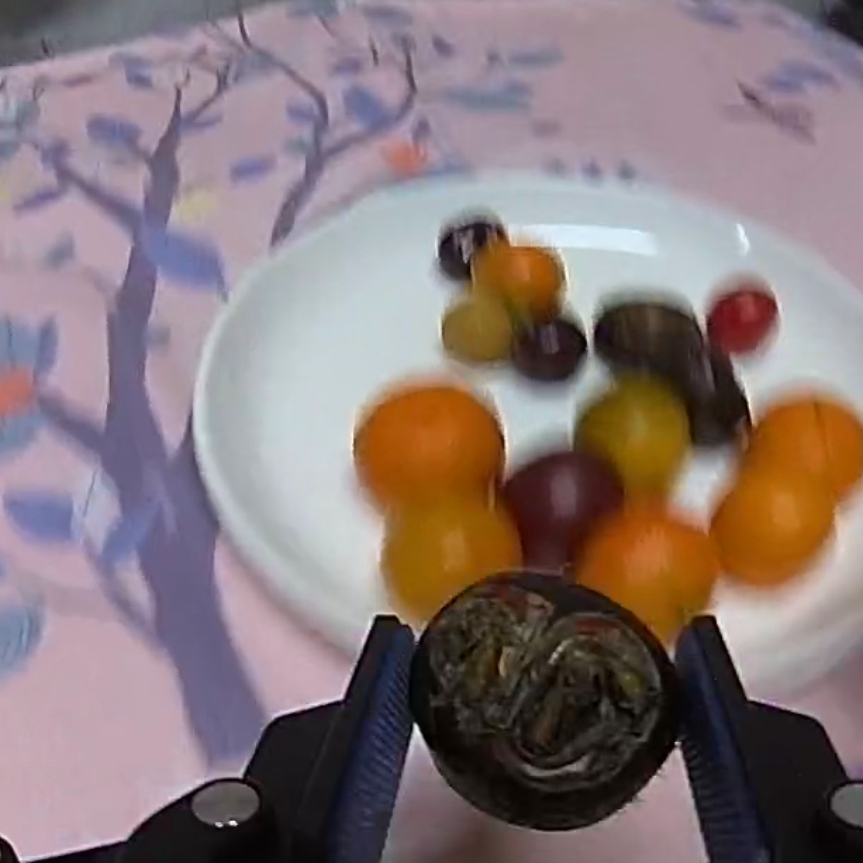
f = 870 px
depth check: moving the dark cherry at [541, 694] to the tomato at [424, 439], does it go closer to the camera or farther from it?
farther

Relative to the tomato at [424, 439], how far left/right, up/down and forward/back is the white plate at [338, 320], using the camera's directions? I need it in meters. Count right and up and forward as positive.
(-0.043, 0.044, 0.075)

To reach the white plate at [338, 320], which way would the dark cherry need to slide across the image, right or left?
left

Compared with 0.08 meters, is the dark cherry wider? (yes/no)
No.

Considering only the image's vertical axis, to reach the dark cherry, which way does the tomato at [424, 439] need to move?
down

